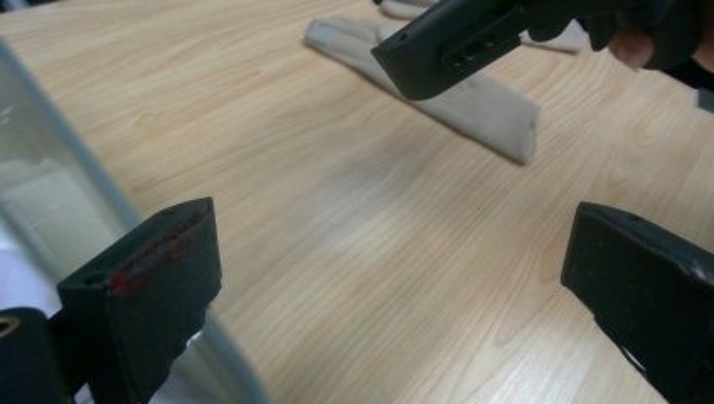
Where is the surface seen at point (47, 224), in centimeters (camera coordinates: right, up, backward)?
(-18.1, -1.3, -21.2)

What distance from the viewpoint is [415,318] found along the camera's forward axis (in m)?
0.214

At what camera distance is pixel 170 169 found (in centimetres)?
25.1

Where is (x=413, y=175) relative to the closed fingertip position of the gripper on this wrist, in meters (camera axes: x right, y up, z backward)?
(0.033, 0.028, -0.166)

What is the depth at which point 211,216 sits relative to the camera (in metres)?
0.080

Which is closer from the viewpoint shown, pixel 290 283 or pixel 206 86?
pixel 290 283

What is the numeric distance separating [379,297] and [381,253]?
0.097 feet

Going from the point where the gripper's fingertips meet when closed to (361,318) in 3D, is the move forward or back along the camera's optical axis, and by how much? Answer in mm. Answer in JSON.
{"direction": "forward", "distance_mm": 96}

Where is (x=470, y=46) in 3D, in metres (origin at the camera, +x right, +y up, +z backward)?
(0.035, 0.048, -0.111)

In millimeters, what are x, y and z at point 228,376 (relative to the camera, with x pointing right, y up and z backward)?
(-64, -87, -182)

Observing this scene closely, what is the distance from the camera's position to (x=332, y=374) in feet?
0.625

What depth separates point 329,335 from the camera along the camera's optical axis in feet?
0.661

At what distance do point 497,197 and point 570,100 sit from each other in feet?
0.579

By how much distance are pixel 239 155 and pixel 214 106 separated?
0.057m

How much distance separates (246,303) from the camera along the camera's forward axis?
0.673 ft

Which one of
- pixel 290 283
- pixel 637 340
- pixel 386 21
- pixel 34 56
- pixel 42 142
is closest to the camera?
pixel 637 340

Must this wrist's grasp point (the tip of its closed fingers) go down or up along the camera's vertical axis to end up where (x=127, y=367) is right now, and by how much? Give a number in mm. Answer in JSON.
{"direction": "down", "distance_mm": 19}

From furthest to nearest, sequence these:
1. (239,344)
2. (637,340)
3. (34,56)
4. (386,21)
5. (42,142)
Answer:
(386,21), (34,56), (42,142), (239,344), (637,340)

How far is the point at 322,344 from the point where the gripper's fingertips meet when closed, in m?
0.114

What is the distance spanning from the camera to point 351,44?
1.143ft

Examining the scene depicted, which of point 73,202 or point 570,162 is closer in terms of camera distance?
point 73,202

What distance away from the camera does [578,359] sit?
0.214 metres

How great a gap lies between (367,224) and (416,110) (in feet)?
0.437

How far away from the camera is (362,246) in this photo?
0.780ft

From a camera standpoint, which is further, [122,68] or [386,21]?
[386,21]

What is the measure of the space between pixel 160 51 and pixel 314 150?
0.176m

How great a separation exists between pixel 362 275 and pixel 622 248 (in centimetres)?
16.5
